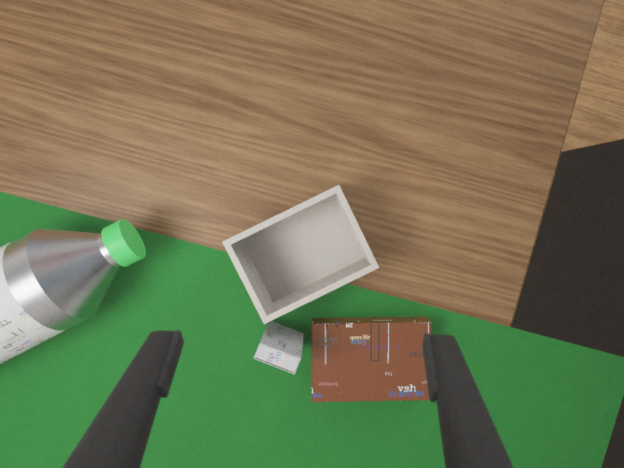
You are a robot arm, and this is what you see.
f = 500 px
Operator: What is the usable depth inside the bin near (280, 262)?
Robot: About 4.5cm
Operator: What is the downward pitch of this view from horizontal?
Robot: About 86°
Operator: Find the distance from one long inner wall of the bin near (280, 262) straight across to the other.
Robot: About 5.3cm
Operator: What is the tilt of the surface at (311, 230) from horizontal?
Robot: About 0°
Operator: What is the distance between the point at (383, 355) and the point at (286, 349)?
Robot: About 7.9cm
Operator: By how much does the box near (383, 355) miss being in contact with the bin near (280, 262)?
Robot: About 2.0cm
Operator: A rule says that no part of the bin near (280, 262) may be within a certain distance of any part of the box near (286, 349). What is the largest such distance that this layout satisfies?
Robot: About 0.9cm
